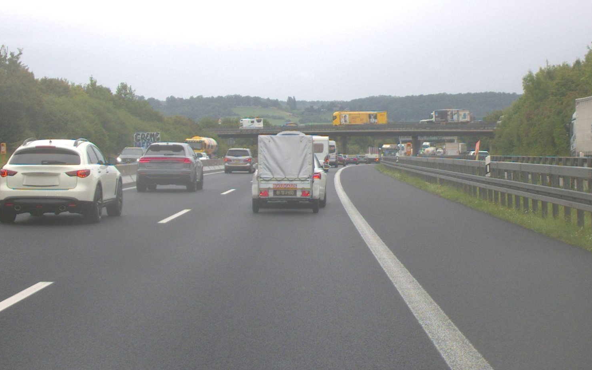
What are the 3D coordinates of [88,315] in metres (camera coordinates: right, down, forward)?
(-1.86, 1.17, 12.27)

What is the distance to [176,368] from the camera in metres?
9.41

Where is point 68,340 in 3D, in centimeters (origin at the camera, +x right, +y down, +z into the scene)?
(-180, 122, 1081)

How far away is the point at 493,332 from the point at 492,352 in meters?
0.98

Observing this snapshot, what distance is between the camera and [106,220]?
25.6 m

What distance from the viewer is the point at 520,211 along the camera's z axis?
31.6 meters

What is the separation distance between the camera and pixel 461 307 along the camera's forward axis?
43.1 feet

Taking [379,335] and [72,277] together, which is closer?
[379,335]

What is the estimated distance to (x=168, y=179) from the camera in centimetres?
4601

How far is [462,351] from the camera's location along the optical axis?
403 inches

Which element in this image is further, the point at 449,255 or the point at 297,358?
the point at 449,255

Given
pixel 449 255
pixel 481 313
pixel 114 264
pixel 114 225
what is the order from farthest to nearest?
pixel 114 225, pixel 449 255, pixel 114 264, pixel 481 313

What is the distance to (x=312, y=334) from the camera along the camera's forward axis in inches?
440

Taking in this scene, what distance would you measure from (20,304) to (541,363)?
5.39 metres

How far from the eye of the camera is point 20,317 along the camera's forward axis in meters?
12.1

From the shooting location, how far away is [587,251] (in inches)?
795

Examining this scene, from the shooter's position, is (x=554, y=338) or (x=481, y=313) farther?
(x=481, y=313)

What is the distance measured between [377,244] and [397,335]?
1048 centimetres

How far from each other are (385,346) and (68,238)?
12303mm

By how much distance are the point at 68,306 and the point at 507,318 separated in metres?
4.04

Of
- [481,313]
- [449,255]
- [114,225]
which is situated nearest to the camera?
[481,313]

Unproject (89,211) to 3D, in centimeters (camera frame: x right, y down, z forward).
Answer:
(-385, 50, 2548)

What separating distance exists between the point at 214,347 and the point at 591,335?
121 inches
